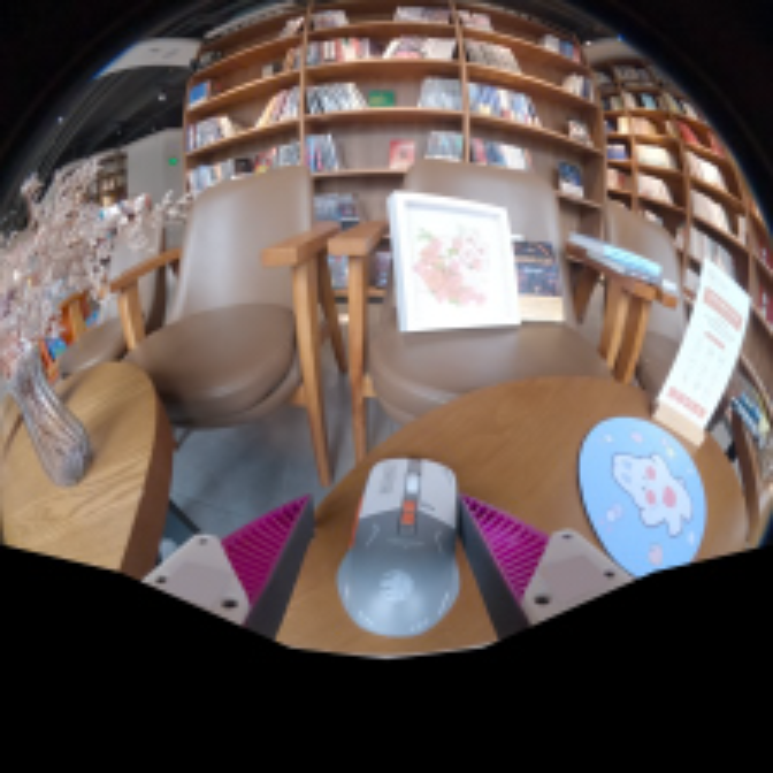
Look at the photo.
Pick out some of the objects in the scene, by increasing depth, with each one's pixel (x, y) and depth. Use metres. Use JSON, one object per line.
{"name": "small round wooden table", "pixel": [512, 446], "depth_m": 0.244}
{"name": "brown leather chair", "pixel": [415, 374], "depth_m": 0.487}
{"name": "white framed picture", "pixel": [453, 263], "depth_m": 0.586}
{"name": "brown leather chair", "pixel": [239, 343], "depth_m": 0.587}
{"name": "book", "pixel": [540, 277], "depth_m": 0.653}
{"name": "book", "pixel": [446, 146], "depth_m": 1.160}
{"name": "book", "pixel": [571, 184], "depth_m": 1.219}
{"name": "book", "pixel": [402, 150], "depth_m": 1.353}

